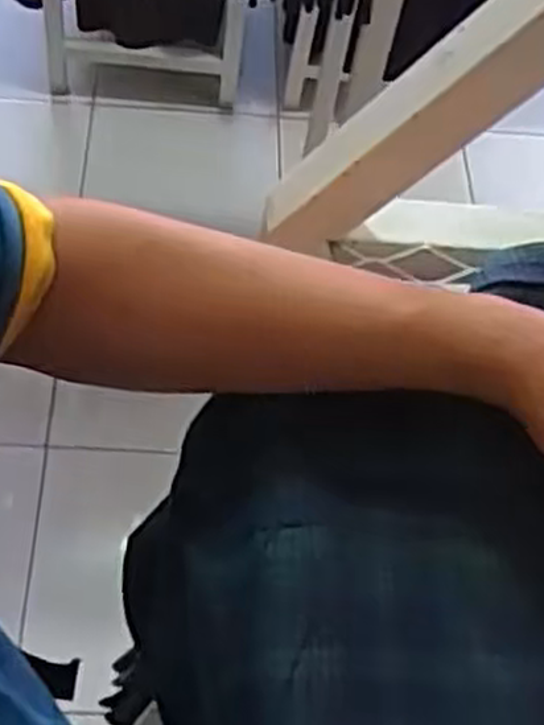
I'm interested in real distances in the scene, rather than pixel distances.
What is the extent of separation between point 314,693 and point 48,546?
1.23 metres

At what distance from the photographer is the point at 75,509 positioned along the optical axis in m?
1.58

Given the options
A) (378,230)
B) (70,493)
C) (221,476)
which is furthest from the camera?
(70,493)

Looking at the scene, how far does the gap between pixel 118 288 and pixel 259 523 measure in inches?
4.80

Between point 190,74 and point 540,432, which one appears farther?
point 190,74

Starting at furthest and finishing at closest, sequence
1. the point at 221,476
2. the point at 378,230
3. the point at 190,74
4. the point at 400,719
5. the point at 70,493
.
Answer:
the point at 190,74
the point at 70,493
the point at 378,230
the point at 221,476
the point at 400,719

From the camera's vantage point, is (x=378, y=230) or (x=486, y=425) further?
(x=378, y=230)

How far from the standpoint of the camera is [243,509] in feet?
1.49

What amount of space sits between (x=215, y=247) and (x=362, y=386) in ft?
0.30

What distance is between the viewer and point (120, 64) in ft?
6.38

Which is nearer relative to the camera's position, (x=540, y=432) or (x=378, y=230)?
(x=540, y=432)

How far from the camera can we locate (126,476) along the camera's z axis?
1601mm

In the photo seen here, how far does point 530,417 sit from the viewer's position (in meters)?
0.42

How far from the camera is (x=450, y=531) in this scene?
0.44 m

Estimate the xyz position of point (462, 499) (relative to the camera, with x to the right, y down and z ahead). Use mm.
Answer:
(83, 59, 445)

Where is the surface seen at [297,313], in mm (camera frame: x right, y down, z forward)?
(11, -22, 432)

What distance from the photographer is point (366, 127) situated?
483 mm

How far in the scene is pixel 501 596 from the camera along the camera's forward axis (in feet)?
1.42

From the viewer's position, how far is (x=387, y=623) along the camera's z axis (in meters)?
0.43

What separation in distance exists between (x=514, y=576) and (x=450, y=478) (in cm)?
4.7

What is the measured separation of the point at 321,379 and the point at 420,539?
81mm

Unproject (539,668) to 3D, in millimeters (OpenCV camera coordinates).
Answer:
(108, 123, 424)

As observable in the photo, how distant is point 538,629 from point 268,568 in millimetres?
114
